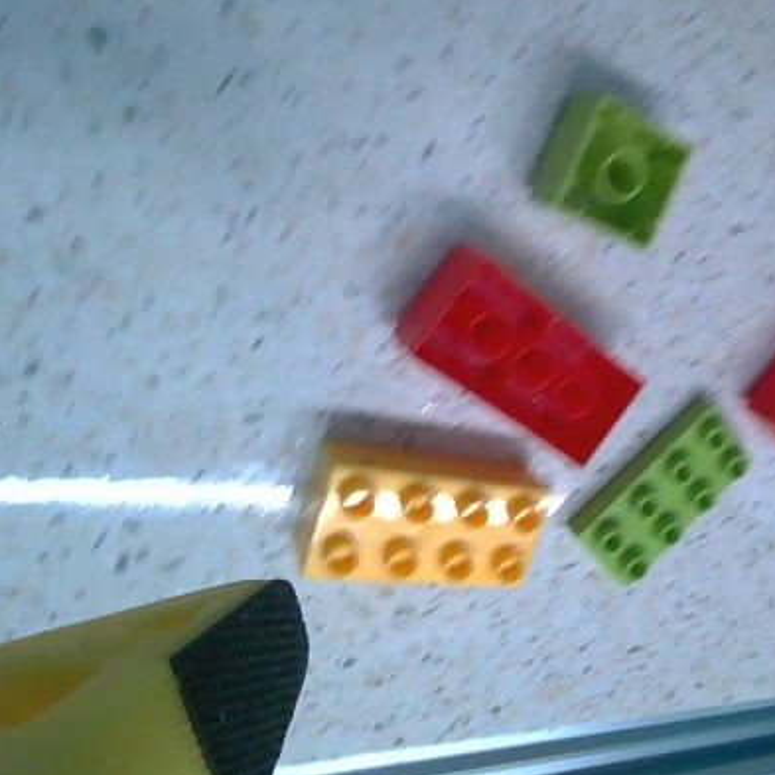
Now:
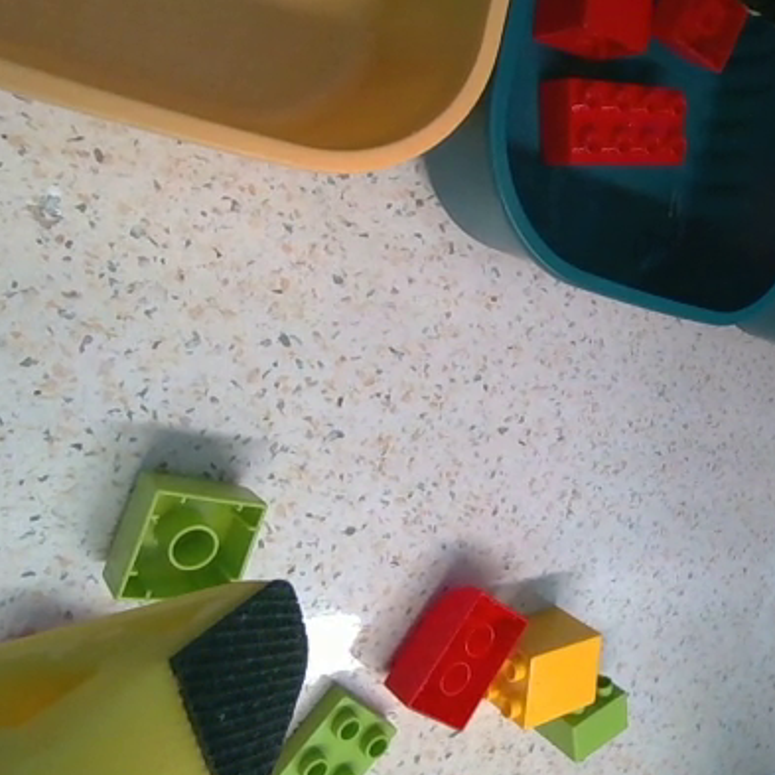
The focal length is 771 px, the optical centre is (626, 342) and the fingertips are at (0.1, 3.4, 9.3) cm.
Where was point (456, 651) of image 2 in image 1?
out of view
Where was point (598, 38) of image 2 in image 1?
out of view
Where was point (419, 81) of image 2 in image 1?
out of view
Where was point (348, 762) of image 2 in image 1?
[706, 477]
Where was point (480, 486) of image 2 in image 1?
out of view
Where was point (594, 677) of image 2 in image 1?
out of view
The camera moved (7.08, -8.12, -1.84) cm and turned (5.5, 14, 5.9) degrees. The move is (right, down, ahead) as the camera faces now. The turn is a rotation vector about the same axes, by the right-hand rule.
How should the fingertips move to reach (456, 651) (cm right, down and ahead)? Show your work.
In image 1: out of view, so can't triangulate
Depth by eye ≈ 28.8 cm
Right of the camera ≈ -6.4 cm
Down from the camera ≈ 11.7 cm
Offset = (right, down, depth) - fingertips = (-6.4, 11.7, 28.8) - (0.1, 3.4, 9.3) = (-6.5, 8.3, 19.5) cm
Between the fingers? no
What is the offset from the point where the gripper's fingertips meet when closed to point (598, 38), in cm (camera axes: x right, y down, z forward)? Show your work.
In image 1: out of view, so can't triangulate
Depth by eye ≈ 28.6 cm
Right of the camera = (x - centre x) * depth / focal length = (598 - 626) * 28.6 / 771 = -1.0 cm
Down from the camera = (y - centre y) * depth / focal length = (38 - 342) * 28.6 / 771 = -11.3 cm
Offset = (right, down, depth) - fingertips = (-1.0, -11.3, 28.6) - (0.1, 3.4, 9.3) = (-1.1, -14.7, 19.3) cm
Between the fingers? no
